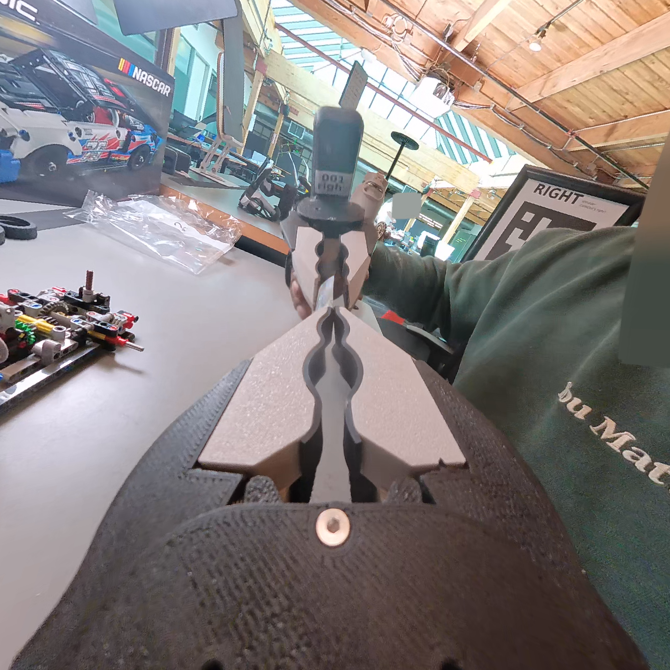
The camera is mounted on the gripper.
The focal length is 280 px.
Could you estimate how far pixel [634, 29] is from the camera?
The depth is 2703 mm.
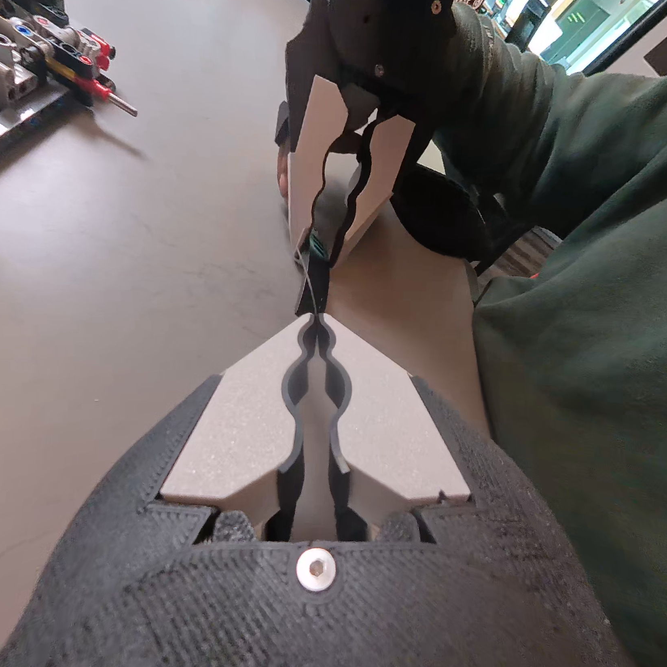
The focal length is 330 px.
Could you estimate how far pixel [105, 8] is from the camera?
The depth is 249 mm.
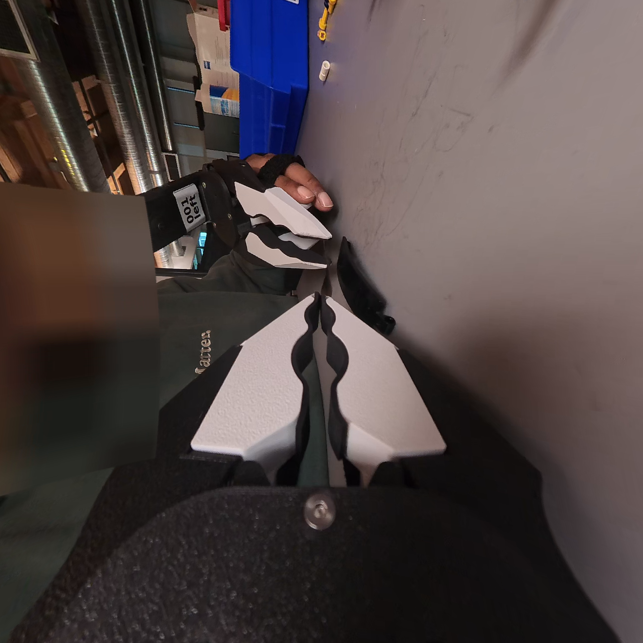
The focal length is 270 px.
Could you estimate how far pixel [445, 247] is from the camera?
The depth is 113 mm.
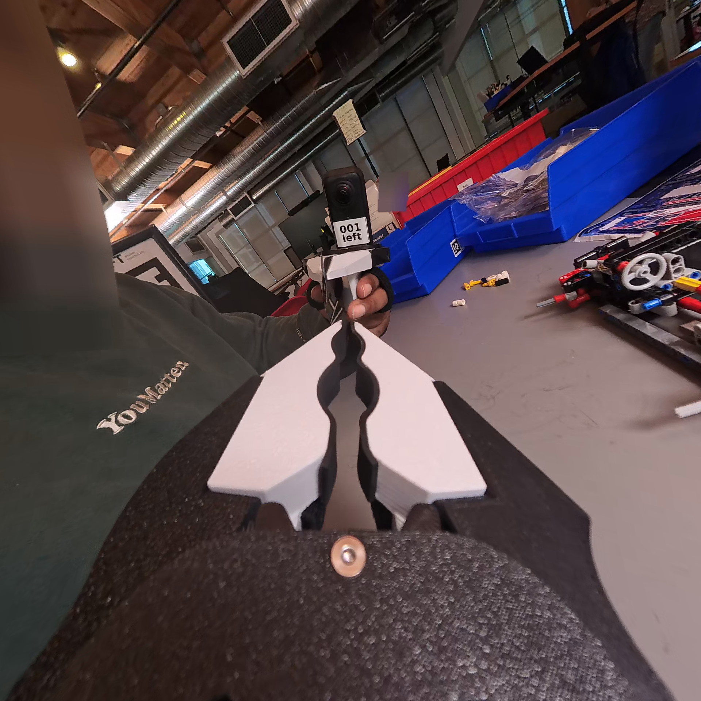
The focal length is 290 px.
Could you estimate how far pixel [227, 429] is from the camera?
The depth is 77 mm.
